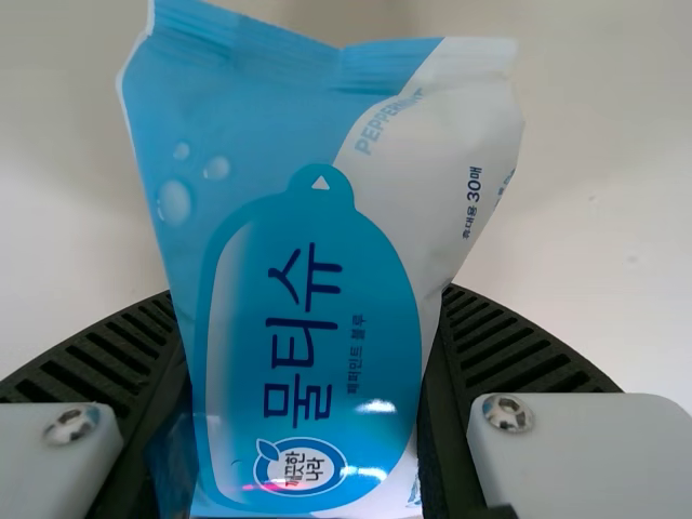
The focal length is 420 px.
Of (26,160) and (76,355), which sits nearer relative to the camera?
(76,355)

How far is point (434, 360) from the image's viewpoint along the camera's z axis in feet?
0.29

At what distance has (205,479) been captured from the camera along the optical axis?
87 mm

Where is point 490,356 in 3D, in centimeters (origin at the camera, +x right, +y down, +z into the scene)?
(3.1, 2.2, 9.0)

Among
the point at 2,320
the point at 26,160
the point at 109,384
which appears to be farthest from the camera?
the point at 2,320

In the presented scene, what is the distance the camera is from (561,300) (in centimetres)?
17.7

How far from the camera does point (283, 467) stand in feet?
0.29

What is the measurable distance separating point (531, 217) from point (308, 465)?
4.76 inches

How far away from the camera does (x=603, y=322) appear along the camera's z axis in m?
0.18

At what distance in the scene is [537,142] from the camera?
5.84 inches

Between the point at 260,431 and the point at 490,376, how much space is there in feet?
0.16

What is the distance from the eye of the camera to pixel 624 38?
0.449ft

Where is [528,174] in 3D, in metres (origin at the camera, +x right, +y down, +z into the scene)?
(0.066, -0.028, 0.153)

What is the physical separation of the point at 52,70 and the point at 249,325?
0.345 feet

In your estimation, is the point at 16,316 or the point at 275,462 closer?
the point at 275,462

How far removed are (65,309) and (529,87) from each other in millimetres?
183

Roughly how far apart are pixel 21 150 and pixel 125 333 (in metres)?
0.08

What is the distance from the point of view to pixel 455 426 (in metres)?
0.07

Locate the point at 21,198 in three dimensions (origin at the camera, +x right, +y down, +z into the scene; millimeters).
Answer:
(-107, -18, 137)

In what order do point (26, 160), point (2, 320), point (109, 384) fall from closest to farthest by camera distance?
point (109, 384) → point (26, 160) → point (2, 320)

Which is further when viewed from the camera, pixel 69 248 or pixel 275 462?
pixel 69 248

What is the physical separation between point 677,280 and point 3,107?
25.7cm

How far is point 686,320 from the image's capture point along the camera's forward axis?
18.8cm
